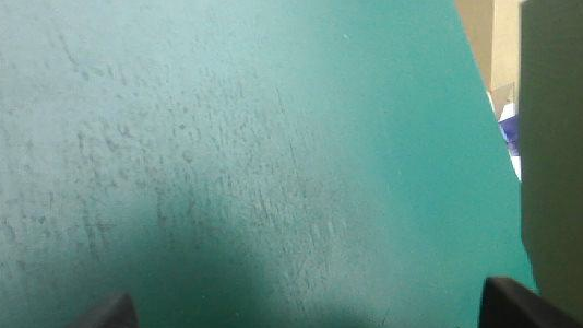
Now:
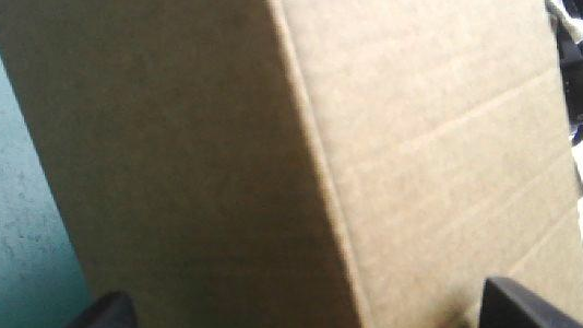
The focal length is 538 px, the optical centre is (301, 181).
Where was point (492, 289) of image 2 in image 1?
on the gripper
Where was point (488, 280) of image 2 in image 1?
on the gripper
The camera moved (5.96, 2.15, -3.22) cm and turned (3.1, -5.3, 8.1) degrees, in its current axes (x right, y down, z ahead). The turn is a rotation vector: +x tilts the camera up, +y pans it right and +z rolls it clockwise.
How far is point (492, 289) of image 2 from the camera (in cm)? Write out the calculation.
In image 1: it moves with the camera, so can't triangulate
Estimated depth ≈ 11.1 cm
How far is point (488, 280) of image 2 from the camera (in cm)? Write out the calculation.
In image 1: it moves with the camera, so can't triangulate
Estimated depth ≈ 11.4 cm
